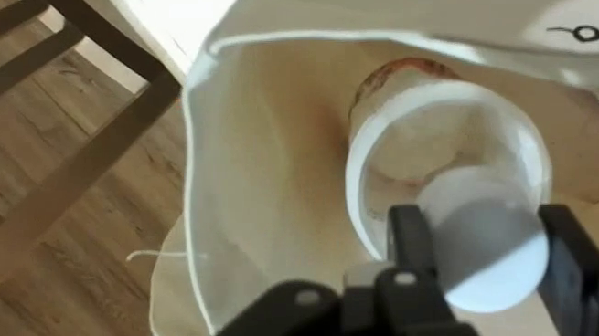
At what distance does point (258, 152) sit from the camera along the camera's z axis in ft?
0.752

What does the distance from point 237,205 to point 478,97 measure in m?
0.083

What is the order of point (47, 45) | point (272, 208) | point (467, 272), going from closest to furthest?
point (467, 272)
point (272, 208)
point (47, 45)

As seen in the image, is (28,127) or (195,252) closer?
(195,252)

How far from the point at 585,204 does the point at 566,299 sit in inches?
15.61

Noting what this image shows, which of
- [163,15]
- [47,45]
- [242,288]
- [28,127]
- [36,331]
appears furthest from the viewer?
[36,331]

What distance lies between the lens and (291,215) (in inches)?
10.00

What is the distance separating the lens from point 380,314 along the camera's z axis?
0.118 m

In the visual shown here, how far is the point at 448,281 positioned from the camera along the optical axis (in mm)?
154

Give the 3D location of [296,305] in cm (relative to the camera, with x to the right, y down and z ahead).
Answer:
(0.0, 2.4, 11.6)

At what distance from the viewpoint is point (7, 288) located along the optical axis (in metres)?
1.595

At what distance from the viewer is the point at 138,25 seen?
51.5 centimetres

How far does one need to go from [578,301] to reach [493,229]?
0.027 metres

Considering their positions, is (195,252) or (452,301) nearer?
(452,301)

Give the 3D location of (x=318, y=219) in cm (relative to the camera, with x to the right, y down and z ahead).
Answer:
(0.8, 2.1, 27.0)

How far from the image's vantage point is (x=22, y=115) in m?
1.387

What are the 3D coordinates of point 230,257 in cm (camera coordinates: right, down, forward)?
(-2.1, 2.8, 21.3)

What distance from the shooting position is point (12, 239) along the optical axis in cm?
54.0

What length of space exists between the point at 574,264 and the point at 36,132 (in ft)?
4.573

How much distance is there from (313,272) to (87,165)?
0.435 metres

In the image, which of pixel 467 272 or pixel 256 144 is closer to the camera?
pixel 467 272

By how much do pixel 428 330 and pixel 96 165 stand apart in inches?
22.75

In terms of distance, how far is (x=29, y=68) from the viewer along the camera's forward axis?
671 mm
